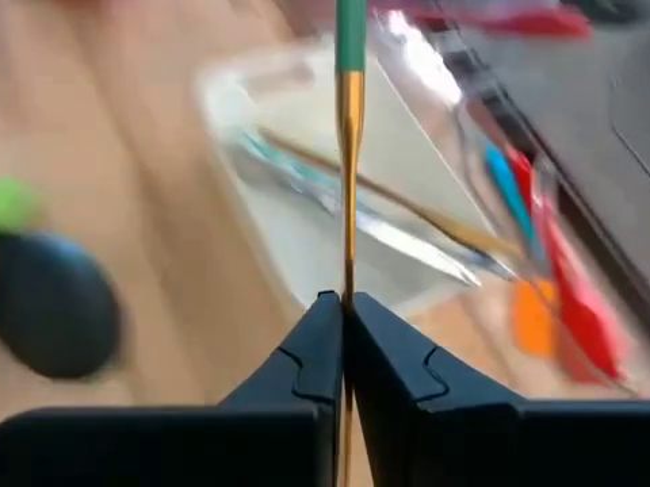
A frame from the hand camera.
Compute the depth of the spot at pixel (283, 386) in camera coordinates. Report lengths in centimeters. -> 6.2
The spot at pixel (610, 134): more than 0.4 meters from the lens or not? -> Yes.
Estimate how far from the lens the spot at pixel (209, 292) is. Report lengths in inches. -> 12.3
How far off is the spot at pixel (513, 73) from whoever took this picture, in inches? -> 19.3
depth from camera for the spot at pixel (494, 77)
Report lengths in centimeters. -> 48.0
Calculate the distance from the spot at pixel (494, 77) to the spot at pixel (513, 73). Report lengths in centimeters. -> 2.8
